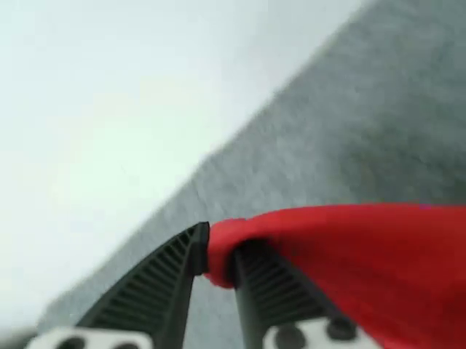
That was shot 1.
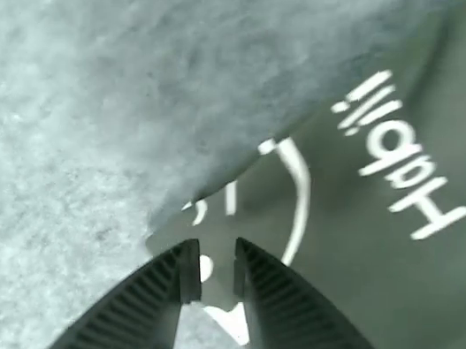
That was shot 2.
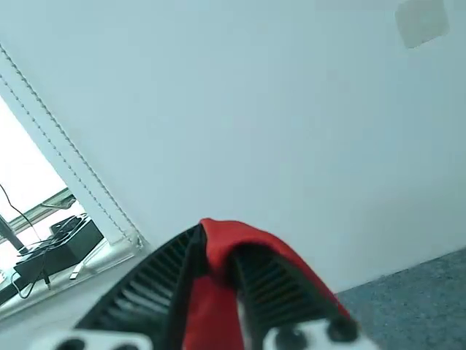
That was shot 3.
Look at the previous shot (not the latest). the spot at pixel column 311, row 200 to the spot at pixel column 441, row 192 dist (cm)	4.8
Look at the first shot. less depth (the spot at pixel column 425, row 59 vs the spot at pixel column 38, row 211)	spot at pixel column 425, row 59
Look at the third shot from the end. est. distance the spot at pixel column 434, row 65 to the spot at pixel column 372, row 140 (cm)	7.3
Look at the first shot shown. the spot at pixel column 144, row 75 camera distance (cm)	26.5
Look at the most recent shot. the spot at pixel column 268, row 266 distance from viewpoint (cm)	10.4
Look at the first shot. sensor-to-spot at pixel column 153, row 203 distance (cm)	40.0
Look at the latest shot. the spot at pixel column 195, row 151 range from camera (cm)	50.0
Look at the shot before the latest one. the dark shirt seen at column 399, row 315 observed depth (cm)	16.6
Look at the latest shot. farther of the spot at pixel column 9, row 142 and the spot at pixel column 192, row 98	spot at pixel column 9, row 142
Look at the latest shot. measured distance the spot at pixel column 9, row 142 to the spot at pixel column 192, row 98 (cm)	46.5
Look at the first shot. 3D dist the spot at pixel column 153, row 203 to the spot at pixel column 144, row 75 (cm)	17.9
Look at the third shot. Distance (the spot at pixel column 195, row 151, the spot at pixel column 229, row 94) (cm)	10.1
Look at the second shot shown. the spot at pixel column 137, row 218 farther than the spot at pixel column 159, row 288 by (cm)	5.7
